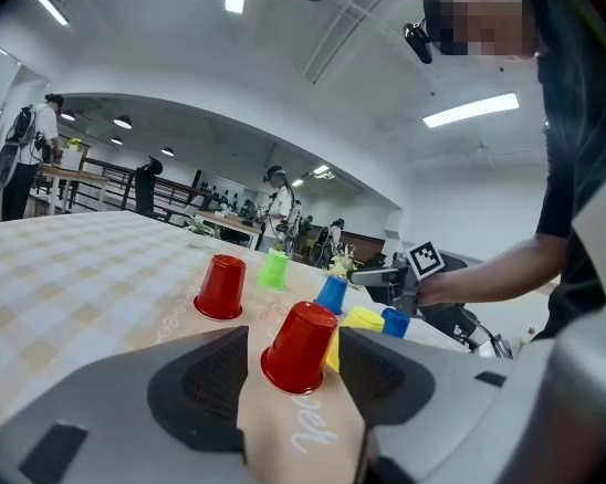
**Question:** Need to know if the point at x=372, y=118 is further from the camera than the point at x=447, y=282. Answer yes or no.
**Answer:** yes

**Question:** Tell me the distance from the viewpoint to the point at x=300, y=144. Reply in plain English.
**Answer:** The camera is 8 feet from the point at x=300, y=144.

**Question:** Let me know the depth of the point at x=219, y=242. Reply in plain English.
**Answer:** 2 feet from the camera.

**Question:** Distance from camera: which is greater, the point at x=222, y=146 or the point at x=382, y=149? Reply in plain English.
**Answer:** The point at x=222, y=146 is further away.

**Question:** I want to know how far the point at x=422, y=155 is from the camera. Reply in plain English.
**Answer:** 10 feet from the camera.

